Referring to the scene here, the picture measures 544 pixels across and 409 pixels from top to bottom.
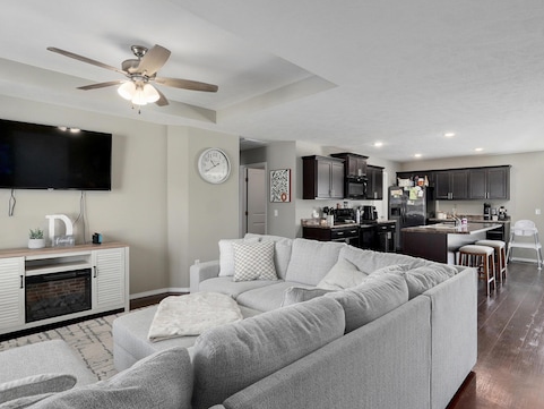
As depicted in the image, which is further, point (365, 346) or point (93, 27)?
point (93, 27)

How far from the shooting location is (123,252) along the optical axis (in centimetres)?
389

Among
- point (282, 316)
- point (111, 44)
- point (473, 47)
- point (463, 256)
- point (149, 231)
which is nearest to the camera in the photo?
point (282, 316)

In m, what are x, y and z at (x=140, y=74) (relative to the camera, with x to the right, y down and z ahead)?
(-1.08, -1.08, 2.69)

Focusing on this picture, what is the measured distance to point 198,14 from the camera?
190 centimetres

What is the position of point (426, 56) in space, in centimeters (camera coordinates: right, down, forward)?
(117, -112, 239)

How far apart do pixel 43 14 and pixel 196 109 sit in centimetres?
217

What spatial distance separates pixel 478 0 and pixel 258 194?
612 cm

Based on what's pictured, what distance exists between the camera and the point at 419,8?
1805 mm

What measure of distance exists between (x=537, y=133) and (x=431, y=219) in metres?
3.51

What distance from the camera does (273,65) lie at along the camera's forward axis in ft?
10.1

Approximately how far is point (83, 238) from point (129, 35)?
2577mm

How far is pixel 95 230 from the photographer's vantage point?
13.5 feet

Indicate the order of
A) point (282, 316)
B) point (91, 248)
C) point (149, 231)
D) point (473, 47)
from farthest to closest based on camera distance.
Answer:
point (149, 231) > point (91, 248) > point (473, 47) > point (282, 316)

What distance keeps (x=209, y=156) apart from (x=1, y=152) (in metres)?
2.42

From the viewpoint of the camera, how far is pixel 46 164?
3675mm

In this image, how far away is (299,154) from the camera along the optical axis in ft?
19.7

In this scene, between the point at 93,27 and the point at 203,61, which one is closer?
the point at 93,27

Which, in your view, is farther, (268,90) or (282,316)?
(268,90)

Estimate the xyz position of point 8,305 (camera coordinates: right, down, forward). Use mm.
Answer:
(-2501, 953, 3162)

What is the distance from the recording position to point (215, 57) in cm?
291

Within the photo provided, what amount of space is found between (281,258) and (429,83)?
2257 millimetres

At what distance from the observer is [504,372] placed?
8.06 feet
